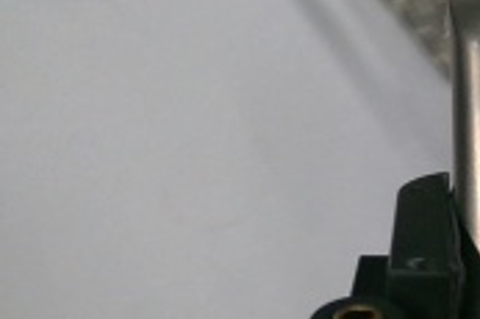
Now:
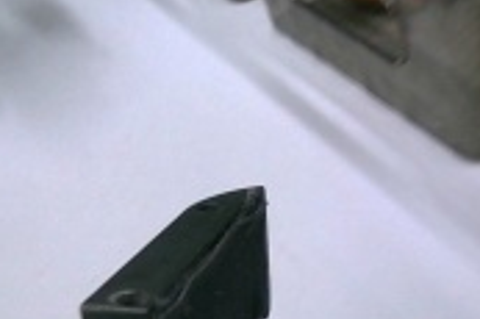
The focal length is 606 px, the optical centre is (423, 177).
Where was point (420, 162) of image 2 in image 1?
[404, 74]
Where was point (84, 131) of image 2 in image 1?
out of view
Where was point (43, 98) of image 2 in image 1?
out of view
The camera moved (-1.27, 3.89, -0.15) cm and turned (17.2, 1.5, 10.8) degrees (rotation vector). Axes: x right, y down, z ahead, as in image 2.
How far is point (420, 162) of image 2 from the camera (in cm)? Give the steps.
In image 1: (404, 74)
Lens distortion: small
Without the rotation = (404, 74) rotated by (-17.2, -1.5, -10.8) degrees = (386, 263)
Parallax in y = 263 − 162 = 101 px
Pixels from centre = 263 − 177 = 86 px
Depth = (focal length × move down − pixels from centre × move ahead) ÷ parallax = (606 × 3.89 − 86 × (-0.15)) ÷ 101 = (2357.34 − (-12.9)) ÷ 101 = 2370.24 ÷ 101 = 23.5 cm
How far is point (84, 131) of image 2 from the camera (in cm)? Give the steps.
In image 1: out of view, so can't triangulate
Estimated depth ≈ 27.2 cm
